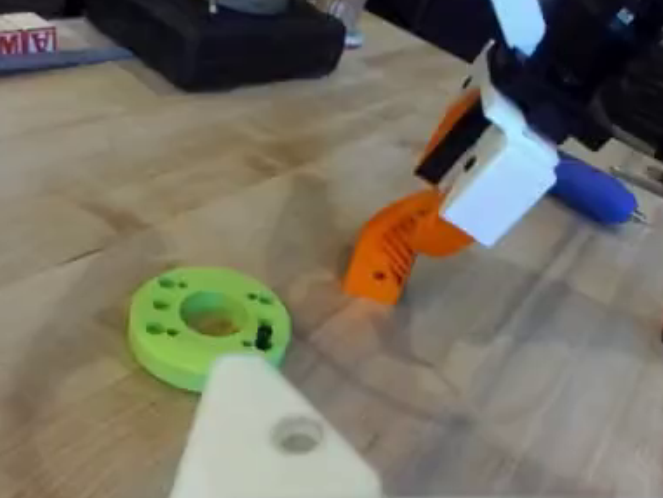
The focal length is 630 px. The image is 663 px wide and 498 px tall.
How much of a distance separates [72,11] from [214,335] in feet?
9.08

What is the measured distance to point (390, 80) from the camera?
2.712 ft

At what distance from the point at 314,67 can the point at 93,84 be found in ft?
0.82

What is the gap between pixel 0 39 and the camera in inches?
22.24

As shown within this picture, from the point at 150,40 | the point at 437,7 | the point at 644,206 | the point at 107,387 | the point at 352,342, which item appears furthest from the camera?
the point at 437,7

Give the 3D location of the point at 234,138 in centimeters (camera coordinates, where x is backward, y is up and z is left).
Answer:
(-58.4, 9.9, 8.7)

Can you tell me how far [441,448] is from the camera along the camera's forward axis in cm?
35.5

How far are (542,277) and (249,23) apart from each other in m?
0.38

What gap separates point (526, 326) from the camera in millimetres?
473

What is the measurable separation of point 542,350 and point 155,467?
0.924 feet

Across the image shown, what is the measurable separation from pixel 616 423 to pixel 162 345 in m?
0.30

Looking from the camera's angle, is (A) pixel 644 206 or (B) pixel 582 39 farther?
(A) pixel 644 206

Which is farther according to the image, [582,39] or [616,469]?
[616,469]

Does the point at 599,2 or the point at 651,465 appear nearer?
the point at 599,2

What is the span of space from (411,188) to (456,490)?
1.065 feet

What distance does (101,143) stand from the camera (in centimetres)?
51.9

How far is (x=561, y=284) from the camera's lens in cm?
53.4

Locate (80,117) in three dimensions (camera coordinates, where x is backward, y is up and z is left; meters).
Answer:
(-0.543, 0.107, 0.204)

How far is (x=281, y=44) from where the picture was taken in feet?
2.23

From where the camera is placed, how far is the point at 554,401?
0.41 meters

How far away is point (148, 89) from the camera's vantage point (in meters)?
0.62

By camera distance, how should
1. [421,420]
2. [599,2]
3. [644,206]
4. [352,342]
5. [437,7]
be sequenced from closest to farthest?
[599,2] < [421,420] < [352,342] < [644,206] < [437,7]

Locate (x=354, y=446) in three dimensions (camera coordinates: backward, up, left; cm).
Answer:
(-34.1, -10.8, -1.3)
